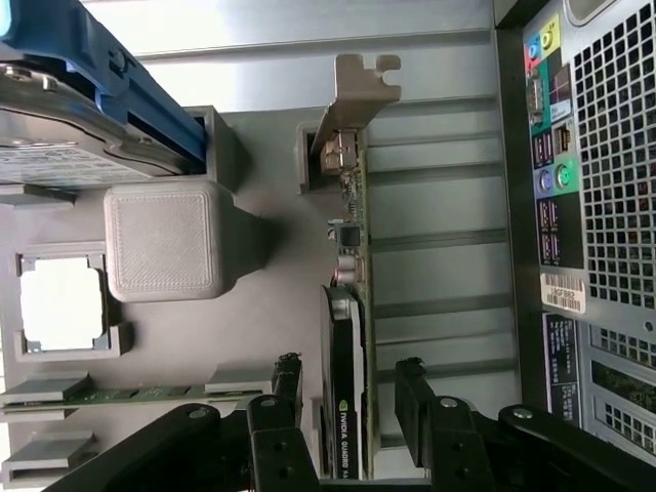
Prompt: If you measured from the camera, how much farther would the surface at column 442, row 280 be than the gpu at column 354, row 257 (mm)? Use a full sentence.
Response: Depth-wise, the surface at column 442, row 280 exceeds the gpu at column 354, row 257 by 77 millimeters.

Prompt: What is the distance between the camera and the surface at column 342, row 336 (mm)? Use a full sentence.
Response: From where the picture was taken, the surface at column 342, row 336 is about 159 millimeters away.

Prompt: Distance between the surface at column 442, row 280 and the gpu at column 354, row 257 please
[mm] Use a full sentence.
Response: Going straight from the surface at column 442, row 280 to the gpu at column 354, row 257 covers 97 millimeters.

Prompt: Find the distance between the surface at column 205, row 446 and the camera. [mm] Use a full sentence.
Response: From the lens, the surface at column 205, row 446 is about 93 millimeters away.

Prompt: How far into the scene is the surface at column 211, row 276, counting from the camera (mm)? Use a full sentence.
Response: Along the camera's viewing axis, the surface at column 211, row 276 is 94 millimeters out.

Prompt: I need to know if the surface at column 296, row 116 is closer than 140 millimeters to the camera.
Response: no

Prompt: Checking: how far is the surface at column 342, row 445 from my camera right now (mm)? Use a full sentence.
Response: The camera is separated from the surface at column 342, row 445 by 163 millimeters.

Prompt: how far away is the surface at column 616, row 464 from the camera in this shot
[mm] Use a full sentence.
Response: The depth of the surface at column 616, row 464 is 78 millimeters.

